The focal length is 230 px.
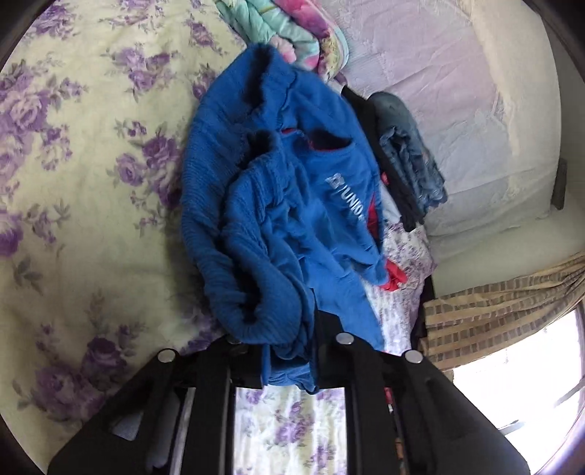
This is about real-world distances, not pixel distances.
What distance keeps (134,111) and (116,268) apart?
0.261 ft

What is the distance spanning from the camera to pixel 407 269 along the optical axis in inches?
34.38

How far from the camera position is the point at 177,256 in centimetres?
8.9

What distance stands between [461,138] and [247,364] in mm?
890

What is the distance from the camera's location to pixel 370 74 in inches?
20.23

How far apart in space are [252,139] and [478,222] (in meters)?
1.150

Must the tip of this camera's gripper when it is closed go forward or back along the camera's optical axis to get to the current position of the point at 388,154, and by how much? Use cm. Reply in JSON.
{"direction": "forward", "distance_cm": 16.3}

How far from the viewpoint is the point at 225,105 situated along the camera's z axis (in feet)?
0.388

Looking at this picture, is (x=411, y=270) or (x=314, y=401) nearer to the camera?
(x=314, y=401)

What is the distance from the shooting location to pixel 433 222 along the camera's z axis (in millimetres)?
854

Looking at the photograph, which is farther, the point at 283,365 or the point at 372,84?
the point at 372,84

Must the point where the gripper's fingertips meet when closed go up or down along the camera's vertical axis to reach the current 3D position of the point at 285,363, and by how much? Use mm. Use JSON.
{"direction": "down", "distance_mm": 22}

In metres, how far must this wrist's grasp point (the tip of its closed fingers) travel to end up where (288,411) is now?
0.096

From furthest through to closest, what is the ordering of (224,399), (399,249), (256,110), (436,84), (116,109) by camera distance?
(399,249)
(436,84)
(256,110)
(116,109)
(224,399)

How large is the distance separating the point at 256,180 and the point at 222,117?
1.94 inches

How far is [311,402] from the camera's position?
0.161 metres

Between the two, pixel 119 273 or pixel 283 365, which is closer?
pixel 119 273

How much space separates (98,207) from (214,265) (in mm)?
54

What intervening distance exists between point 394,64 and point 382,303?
68.6 cm

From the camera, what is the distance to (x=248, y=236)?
9.4 centimetres

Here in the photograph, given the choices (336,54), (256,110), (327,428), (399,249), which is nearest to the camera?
(256,110)

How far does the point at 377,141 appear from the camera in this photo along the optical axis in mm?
281

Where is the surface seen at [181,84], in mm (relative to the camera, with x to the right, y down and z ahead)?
(-71, -103, 110)

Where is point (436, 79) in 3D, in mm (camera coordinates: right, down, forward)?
(465, -511, 457)

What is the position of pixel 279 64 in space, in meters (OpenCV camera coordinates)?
(-0.007, -0.129, 0.128)

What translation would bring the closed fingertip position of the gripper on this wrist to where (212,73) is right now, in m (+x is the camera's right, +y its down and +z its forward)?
(-0.062, -0.169, 0.005)

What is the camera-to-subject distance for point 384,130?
27.1cm
